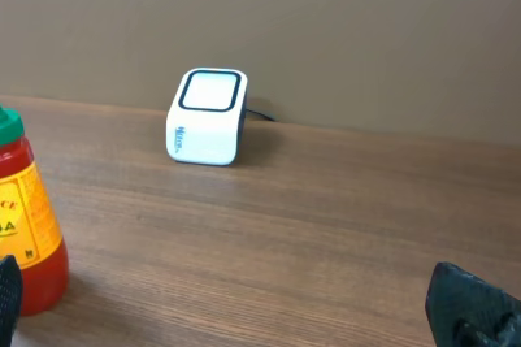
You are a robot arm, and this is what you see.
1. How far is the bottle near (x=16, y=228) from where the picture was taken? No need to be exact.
28 cm.
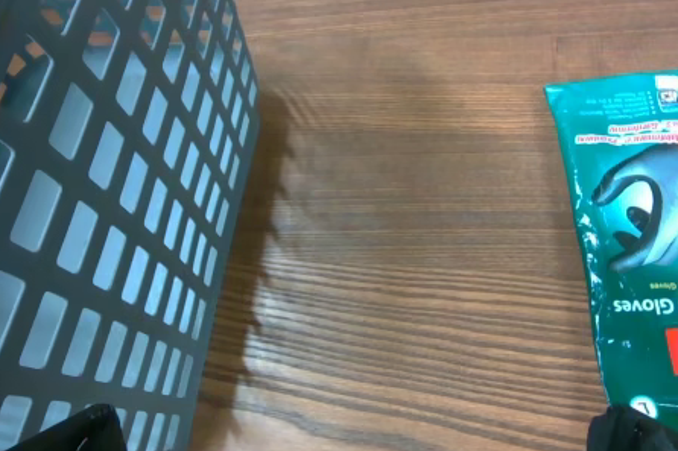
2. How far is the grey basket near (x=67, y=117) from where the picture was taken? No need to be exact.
18 cm.
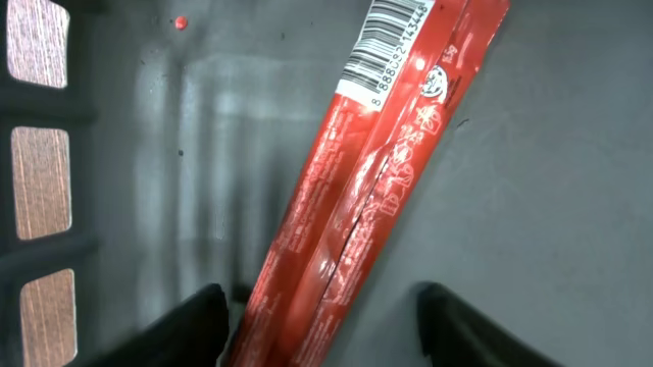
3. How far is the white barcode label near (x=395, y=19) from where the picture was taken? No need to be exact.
8 cm.
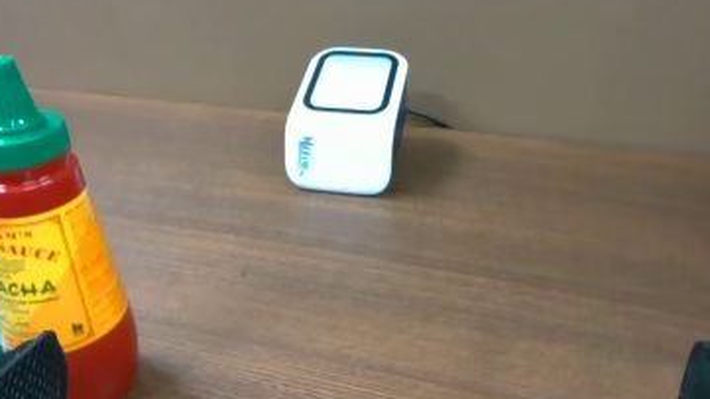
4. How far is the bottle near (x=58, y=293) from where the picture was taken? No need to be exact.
28 cm.
